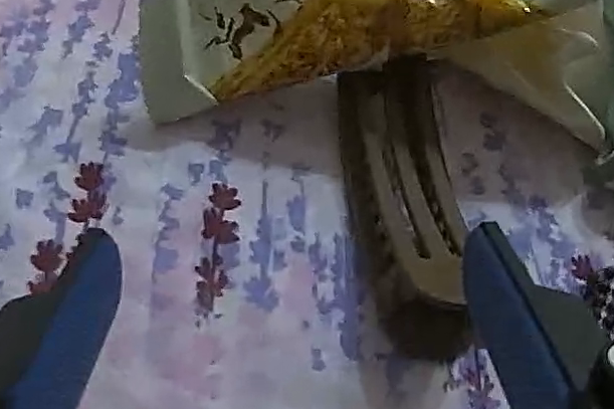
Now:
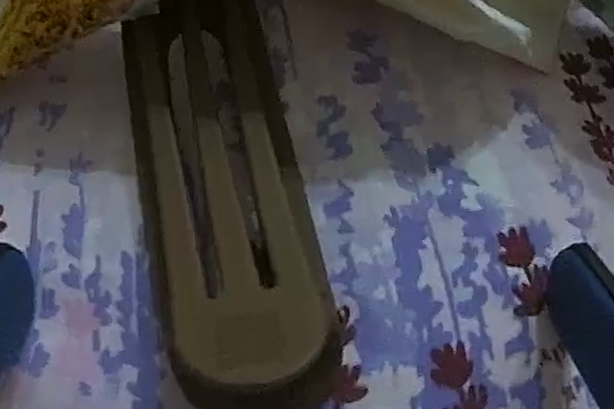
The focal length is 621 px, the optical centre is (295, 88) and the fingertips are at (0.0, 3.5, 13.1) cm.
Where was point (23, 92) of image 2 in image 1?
[249, 110]
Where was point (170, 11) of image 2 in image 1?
[385, 72]
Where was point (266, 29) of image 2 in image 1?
[432, 100]
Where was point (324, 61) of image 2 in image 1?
[465, 129]
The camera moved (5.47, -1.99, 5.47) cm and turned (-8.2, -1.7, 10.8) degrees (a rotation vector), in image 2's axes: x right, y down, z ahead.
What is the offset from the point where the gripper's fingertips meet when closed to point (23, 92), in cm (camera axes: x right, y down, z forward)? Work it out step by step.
In image 1: (249, 110)
Lens distortion: too large to triangulate
Depth ~ 13.8 cm
Right of the camera ~ -6.5 cm
Down from the camera ~ 0.1 cm
Offset = (right, down, depth) - fingertips = (-6.5, 0.1, 13.8) - (0.0, 3.5, 13.1) = (-6.5, -3.4, 0.7) cm
Between the fingers? no
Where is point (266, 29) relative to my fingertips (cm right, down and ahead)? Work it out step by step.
In image 1: (432, 100)
Lens distortion: small
Corrected for the turn = (432, 100) rotated by (8.2, 1.7, -10.8) degrees = (444, -17)
Shift in x = 444 - 266 = 178 px
Pixels from centre = 444 - 295 = 149 px
Depth = (focal length * move right - pixels from centre * move ahead) / shift = (621 * 5.47 - 149 * 5.47) / 178 = (3396.87 - 815.03) / 178 = 2581.84 / 178 = 14.5 cm
Right of the camera = (x - centre x) * depth / focal length = (266 - 295) * 14.5 / 621 = -0.7 cm
Down from the camera = (y - centre y) * depth / focal length = (29 - 88) * 14.5 / 621 = -1.4 cm
Offset = (right, down, depth) - fingertips = (-0.7, -1.4, 14.5) - (0.0, 3.5, 13.1) = (-0.7, -4.9, 1.4) cm
Between the fingers? no
